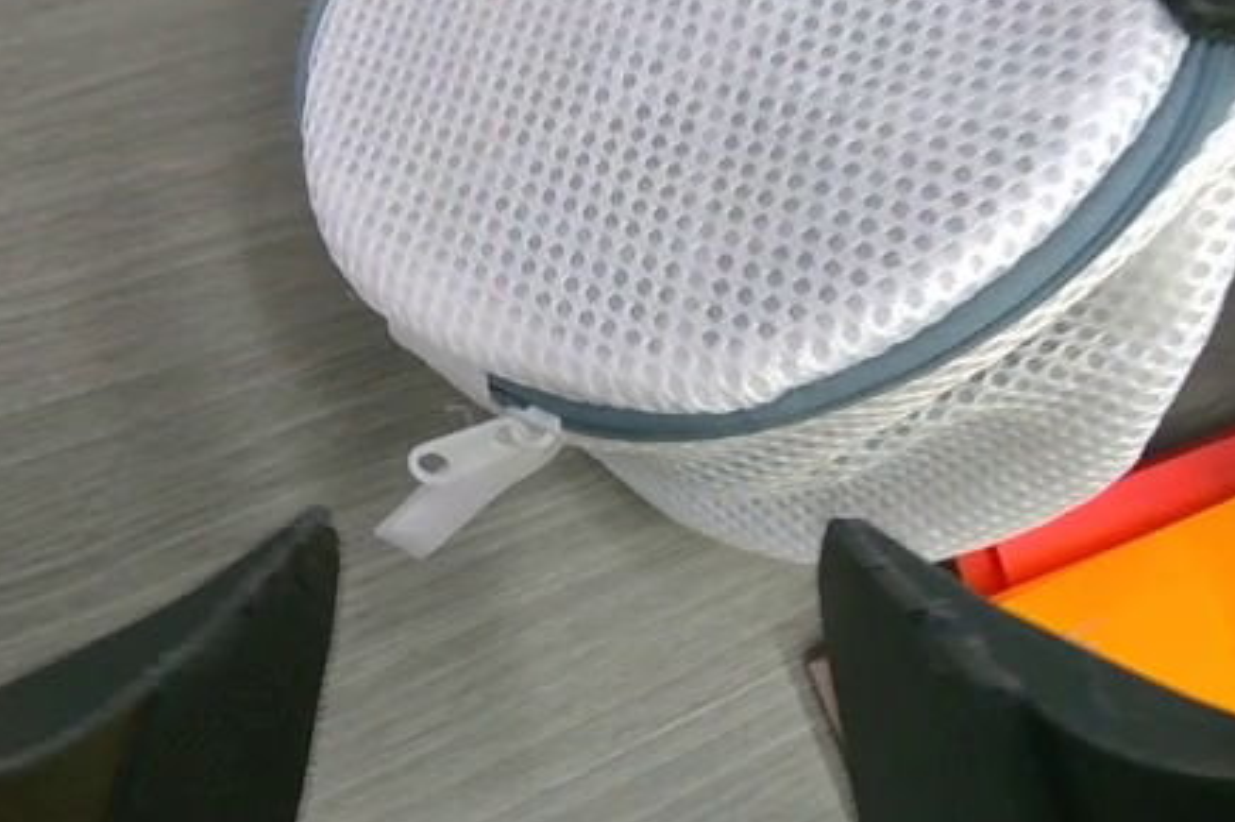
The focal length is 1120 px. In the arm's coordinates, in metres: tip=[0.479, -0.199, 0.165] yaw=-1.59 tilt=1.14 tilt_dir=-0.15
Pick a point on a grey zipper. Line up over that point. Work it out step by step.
Grey zipper: at (1213, 77)
Spot straight below the gripper: (441, 603)
Error right in the image: about 0.087 m
Error up in the image: about 0.066 m
Image right, in the arm's axes = (cos(yaw), sin(yaw)) = (cos(-1.59), sin(-1.59)) = (-0.019, -1.000)
Image up, in the arm's axes = (-sin(yaw), cos(yaw)) = (1.000, -0.019)
Move = error right * image right + error up * image up = 0.087 * (-0.019, -1.000) + 0.066 * (1.000, -0.019) = (0.064, -0.088) m
New position = tip + move = (0.479, -0.199) + (0.064, -0.088) = (0.543, -0.287) m
Distance to move = sqrt(0.064^2 + (-0.088)^2) = 0.109 m
Lined up before moving (within 0.02 m)? 0.109 >= 0.02, so no
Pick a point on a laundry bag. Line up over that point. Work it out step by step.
Laundry bag: at (771, 134)
Spot straight below the gripper: (441, 603)
Error right in the image: about 0.032 m
Error up in the image: about 0.067 m
Image right, in the arm's axes = (cos(yaw), sin(yaw)) = (cos(-1.59), sin(-1.59)) = (-0.019, -1.000)
Image up, in the arm's axes = (-sin(yaw), cos(yaw)) = (1.000, -0.019)
Move = error right * image right + error up * image up = 0.032 * (-0.019, -1.000) + 0.067 * (1.000, -0.019) = (0.066, -0.033) m
New position = tip + move = (0.479, -0.199) + (0.066, -0.033) = (0.545, -0.232) m
Distance to move = sqrt(0.066^2 + (-0.033)^2) = 0.074 m
Lined up before moving (within 0.02 m)? 0.074 >= 0.02, so no
